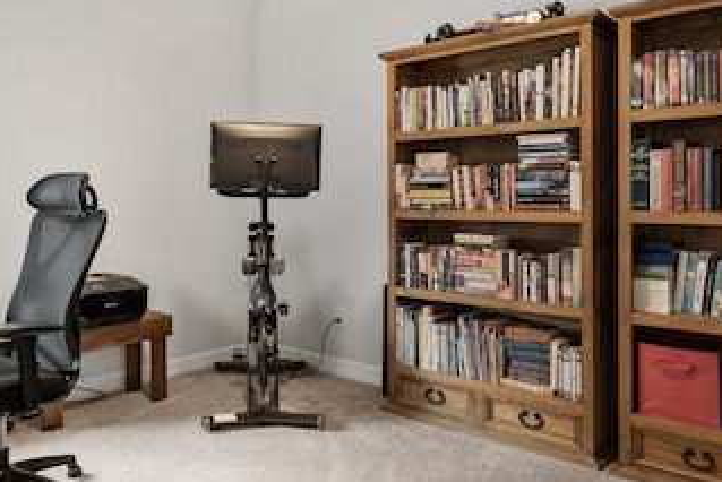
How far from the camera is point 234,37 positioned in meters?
4.46

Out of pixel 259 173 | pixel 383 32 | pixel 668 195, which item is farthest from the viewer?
pixel 383 32

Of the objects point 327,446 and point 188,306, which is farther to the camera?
point 188,306

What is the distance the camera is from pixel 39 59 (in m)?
3.39

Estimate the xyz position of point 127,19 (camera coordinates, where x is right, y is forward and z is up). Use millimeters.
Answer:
(-1422, 3805, 1348)

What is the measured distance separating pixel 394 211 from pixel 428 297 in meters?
0.48

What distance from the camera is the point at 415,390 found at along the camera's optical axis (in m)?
3.50

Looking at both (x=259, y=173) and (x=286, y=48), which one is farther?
(x=286, y=48)

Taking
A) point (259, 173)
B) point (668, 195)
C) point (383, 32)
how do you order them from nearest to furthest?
point (668, 195) < point (259, 173) < point (383, 32)

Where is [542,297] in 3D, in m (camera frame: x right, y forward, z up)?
(0.80, 3.12, -0.25)

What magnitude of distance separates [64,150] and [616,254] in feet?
9.48

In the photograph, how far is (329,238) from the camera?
4.26 m

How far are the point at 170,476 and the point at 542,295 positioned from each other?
1.80m

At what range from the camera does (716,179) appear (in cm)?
273

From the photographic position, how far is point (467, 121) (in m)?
3.32

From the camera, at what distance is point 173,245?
4.13 meters

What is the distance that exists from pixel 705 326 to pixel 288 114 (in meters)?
2.76

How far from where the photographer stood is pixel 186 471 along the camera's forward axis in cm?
273

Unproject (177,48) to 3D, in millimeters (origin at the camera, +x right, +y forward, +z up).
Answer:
(-1193, 4094, 1245)

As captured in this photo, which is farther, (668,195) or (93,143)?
(93,143)

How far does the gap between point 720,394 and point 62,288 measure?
2.48 meters

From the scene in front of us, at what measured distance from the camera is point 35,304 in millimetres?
2369

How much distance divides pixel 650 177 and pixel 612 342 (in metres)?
0.78
